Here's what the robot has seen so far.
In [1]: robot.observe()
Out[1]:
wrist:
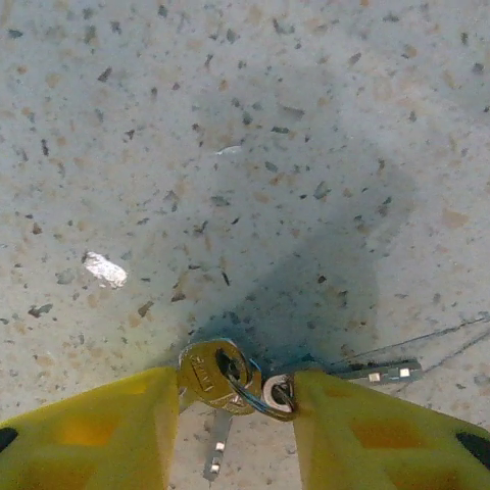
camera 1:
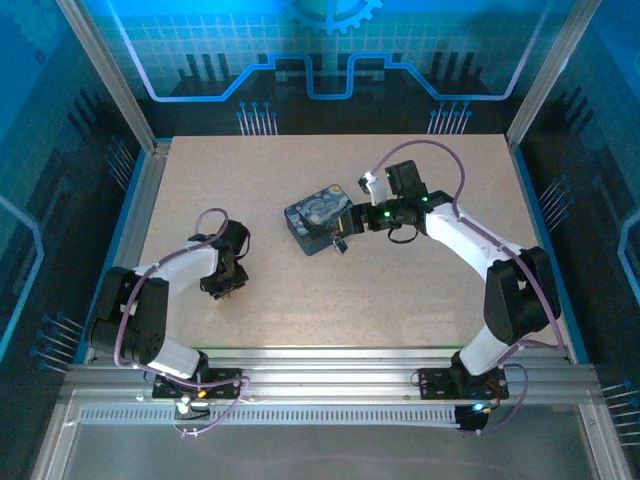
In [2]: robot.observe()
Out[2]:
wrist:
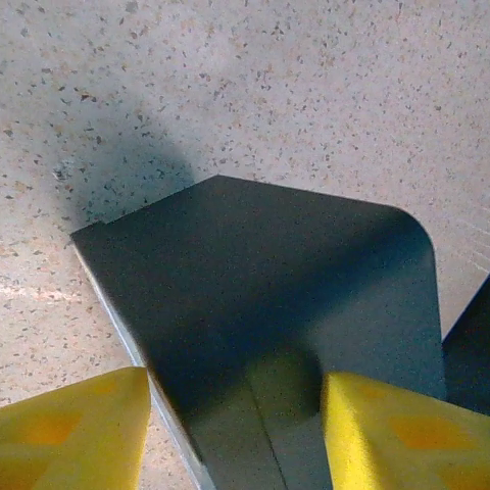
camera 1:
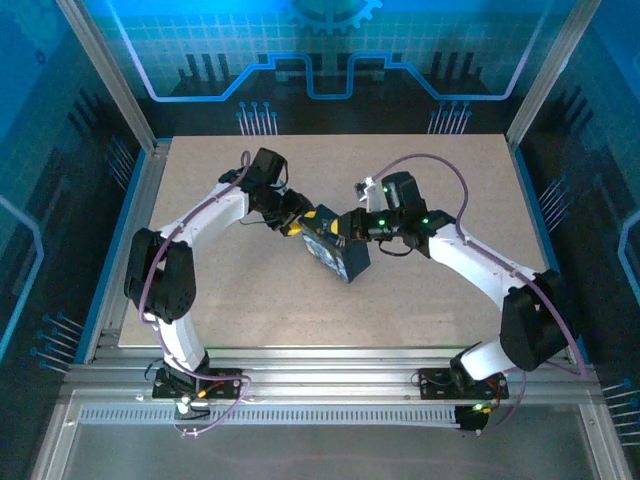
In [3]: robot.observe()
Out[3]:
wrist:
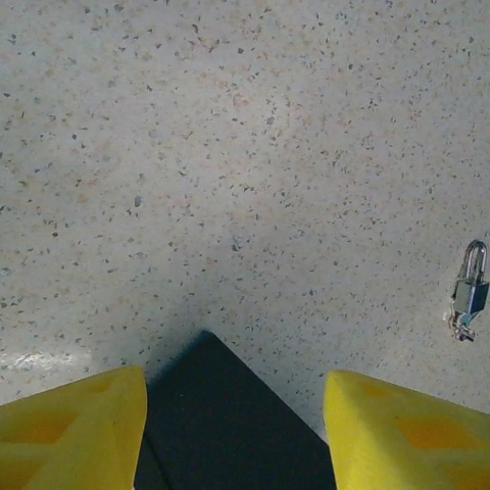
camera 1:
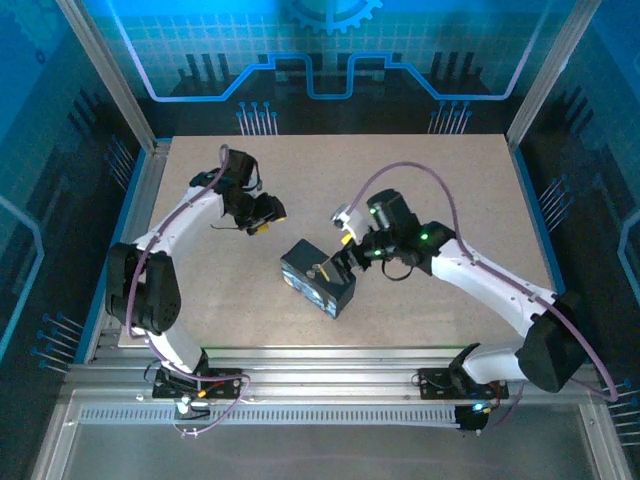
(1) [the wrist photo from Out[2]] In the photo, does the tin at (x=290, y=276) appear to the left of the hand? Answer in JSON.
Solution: {"result": false}
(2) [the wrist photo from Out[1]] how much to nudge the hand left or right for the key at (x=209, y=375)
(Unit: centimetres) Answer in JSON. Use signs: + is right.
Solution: {"right_cm": -0.5}
